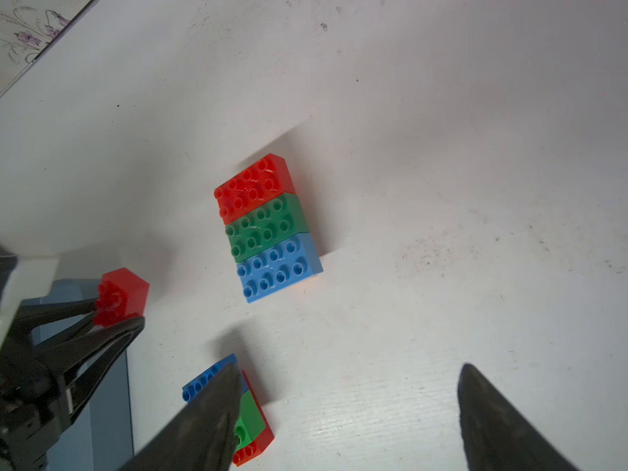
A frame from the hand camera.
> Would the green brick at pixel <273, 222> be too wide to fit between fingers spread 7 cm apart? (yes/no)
no
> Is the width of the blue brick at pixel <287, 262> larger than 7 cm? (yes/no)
no
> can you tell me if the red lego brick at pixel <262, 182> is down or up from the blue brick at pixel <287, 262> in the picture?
up
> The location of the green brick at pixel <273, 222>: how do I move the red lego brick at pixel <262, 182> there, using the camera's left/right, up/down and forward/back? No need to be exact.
1 cm to the right; 3 cm down; 1 cm back
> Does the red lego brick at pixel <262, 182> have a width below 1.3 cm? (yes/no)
no
